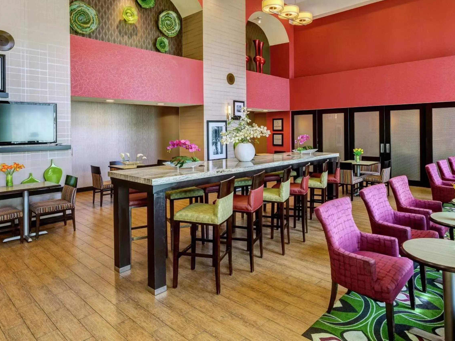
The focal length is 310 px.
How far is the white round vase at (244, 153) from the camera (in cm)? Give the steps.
Opposite edges: (234, 152), (255, 152)
Physical size: about 29.5 cm
Size in pixels = 255 - 234 = 21 px
Depth = focal length * physical size / size in pixels = 310 * 29.5 / 21 = 435.5 cm
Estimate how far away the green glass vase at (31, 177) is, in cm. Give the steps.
Opposite edges: (21, 183), (32, 173)
Physical size: about 24.0 cm
Size in pixels = sqrt((32 - 21)^2 + (183 - 173)^2) = 15 px
Depth = focal length * physical size / size in pixels = 310 * 24.0 / 15 = 496.0 cm
